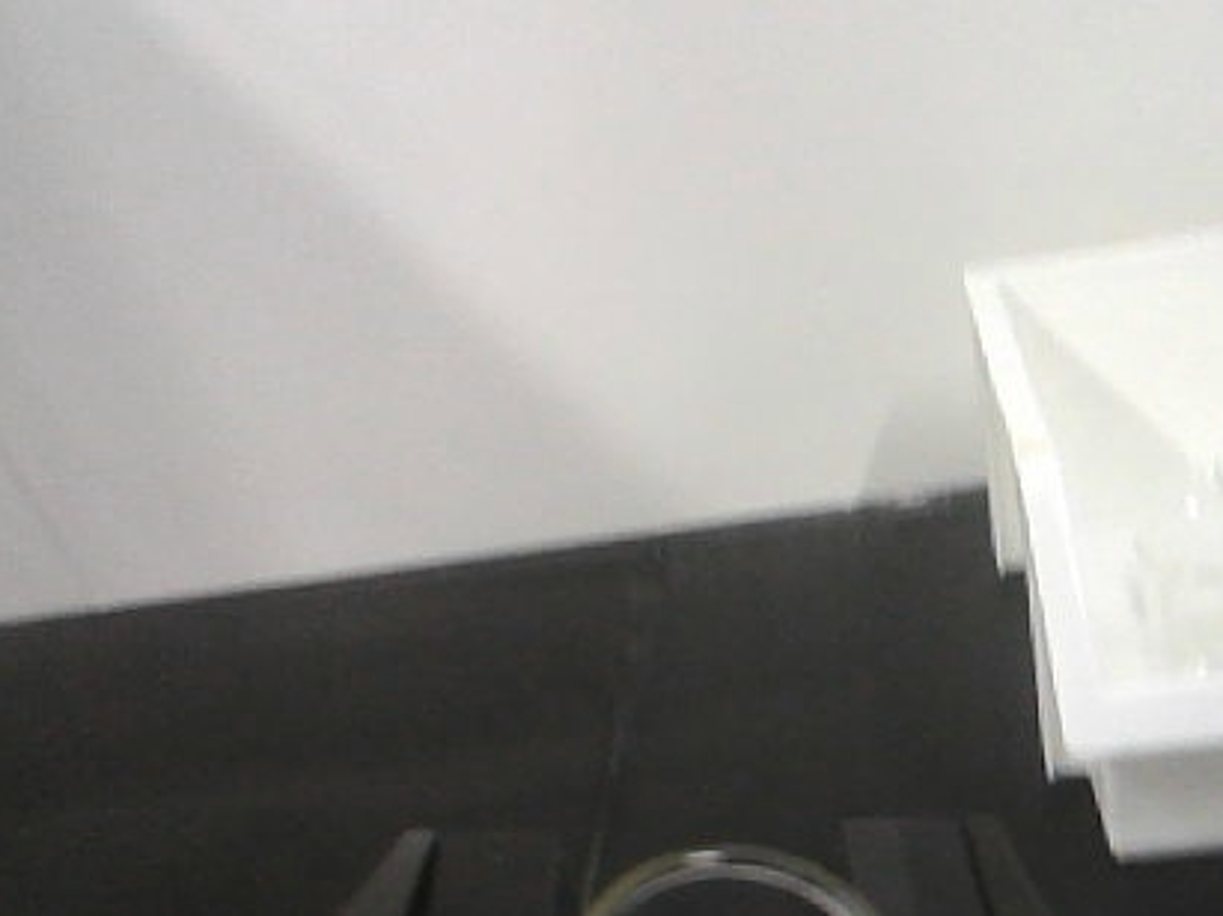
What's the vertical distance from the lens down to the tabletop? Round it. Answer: 29 cm
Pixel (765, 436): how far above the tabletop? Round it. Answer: 4 cm
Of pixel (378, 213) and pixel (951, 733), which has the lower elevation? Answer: Pixel (951, 733)
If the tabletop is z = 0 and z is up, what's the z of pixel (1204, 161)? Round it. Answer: 13 cm
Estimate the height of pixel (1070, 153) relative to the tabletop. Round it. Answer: 14 cm
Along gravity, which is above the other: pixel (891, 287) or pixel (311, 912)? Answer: Pixel (891, 287)
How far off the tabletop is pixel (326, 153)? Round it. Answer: 19 cm
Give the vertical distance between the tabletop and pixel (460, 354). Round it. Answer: 10 cm
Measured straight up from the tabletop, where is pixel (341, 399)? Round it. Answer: 9 cm
